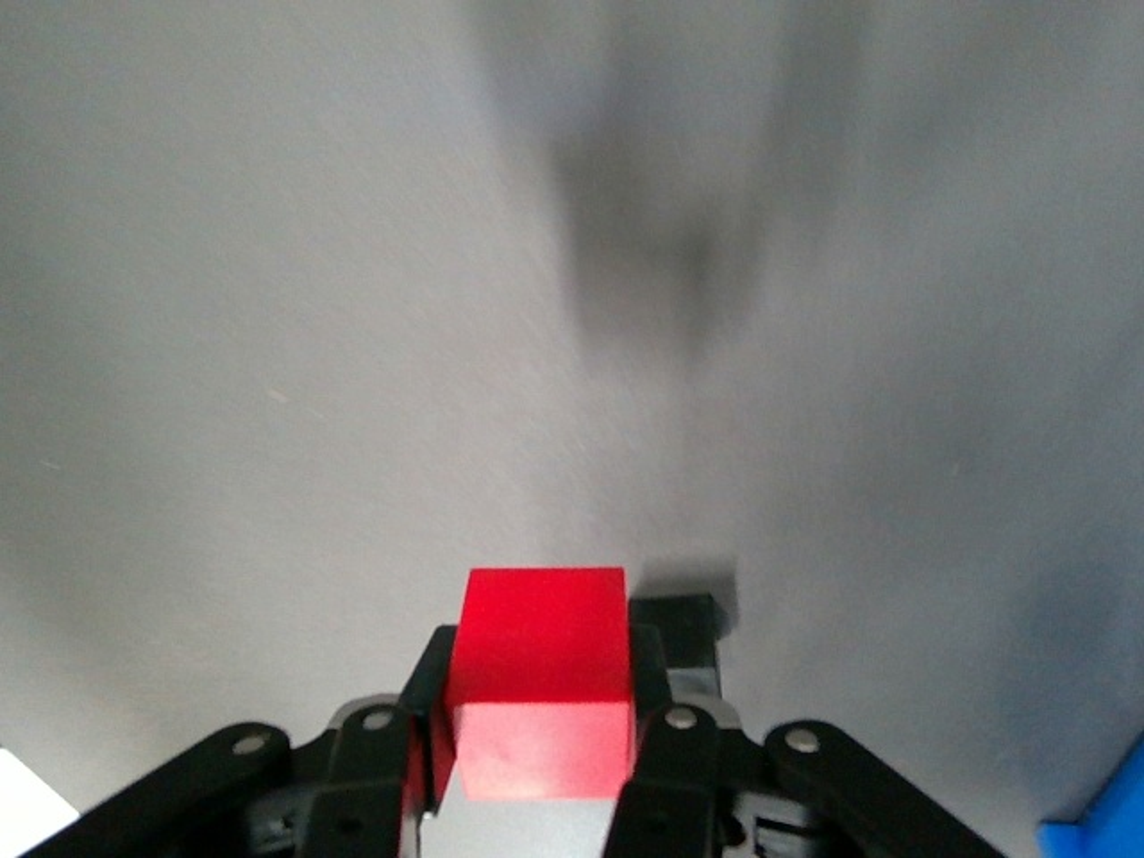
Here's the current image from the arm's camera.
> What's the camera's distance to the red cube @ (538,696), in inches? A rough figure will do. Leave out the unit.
5
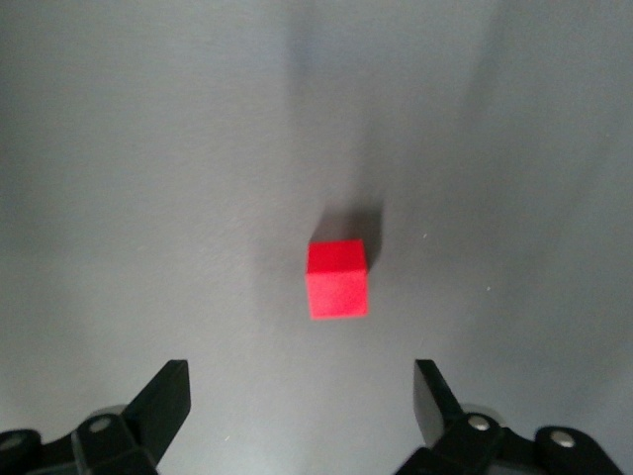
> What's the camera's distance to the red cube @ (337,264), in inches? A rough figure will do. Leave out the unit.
9
